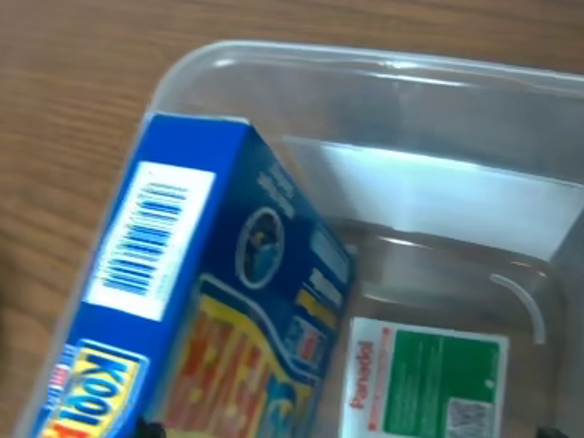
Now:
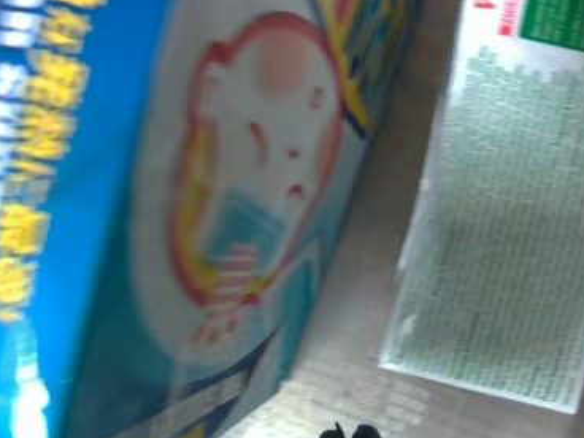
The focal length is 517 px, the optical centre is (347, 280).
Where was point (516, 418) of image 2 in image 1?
out of view
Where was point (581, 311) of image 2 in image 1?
out of view
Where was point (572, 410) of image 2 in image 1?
out of view
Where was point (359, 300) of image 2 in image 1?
out of view
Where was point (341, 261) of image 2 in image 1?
out of view
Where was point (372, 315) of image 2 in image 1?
out of view
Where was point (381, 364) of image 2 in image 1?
out of view
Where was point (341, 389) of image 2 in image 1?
out of view
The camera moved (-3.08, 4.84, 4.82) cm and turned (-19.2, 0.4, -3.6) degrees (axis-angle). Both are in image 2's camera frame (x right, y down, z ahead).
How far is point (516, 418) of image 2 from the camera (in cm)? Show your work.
In image 1: out of view, so can't triangulate
Depth ~ 15.5 cm
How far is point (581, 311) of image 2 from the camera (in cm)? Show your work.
In image 1: out of view, so can't triangulate
Depth ~ 15.1 cm
